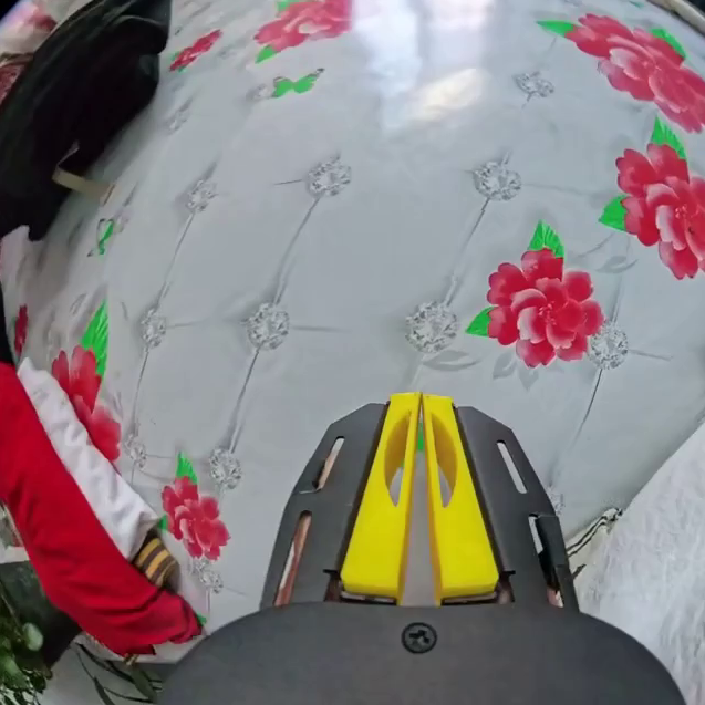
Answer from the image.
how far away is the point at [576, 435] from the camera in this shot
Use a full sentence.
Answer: The point at [576, 435] sits 7.9 in from the camera.
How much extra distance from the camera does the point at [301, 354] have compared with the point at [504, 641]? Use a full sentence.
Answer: From the camera, the point at [301, 354] is more distant than the point at [504, 641] by 9.1 in.
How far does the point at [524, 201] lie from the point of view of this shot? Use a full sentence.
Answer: The estimated depth of the point at [524, 201] from the camera is 8.8 in.
